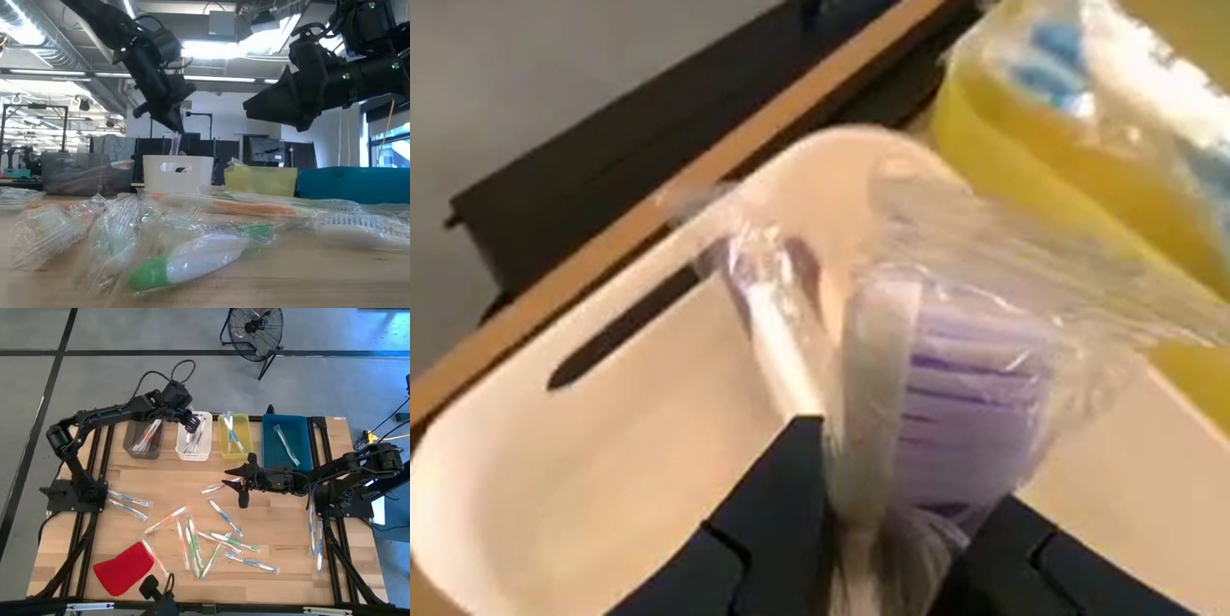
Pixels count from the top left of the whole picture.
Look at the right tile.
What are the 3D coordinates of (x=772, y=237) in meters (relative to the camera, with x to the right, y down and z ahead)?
(-0.011, -0.016, 0.205)

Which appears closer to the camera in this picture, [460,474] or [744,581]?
[744,581]

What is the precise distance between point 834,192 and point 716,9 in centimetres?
122.0

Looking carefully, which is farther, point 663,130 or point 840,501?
point 663,130

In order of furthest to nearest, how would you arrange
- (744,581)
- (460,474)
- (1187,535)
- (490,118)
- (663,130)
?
(490,118) > (663,130) > (1187,535) > (460,474) > (744,581)

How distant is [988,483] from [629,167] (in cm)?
64.7

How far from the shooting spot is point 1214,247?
0.26m

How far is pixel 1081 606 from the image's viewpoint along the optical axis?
63mm

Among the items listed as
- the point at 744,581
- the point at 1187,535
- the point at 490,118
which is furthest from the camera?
the point at 490,118

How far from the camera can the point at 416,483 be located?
0.538ft

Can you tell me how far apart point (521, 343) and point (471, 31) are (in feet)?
3.90

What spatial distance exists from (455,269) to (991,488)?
1.17 m

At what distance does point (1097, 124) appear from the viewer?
242 mm

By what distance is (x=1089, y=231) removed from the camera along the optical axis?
0.23 metres

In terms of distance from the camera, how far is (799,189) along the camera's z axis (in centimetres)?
20.8

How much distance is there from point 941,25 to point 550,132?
102.4cm

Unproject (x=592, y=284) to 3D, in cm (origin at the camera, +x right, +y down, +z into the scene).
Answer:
(-6.6, -0.7, 25.2)

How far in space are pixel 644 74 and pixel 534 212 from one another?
677mm

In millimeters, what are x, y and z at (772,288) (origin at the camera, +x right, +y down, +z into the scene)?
(-11, -4, 198)

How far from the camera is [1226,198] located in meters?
0.25

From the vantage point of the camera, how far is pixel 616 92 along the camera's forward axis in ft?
4.16

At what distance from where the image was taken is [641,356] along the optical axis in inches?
8.48

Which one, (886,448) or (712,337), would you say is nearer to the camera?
(886,448)
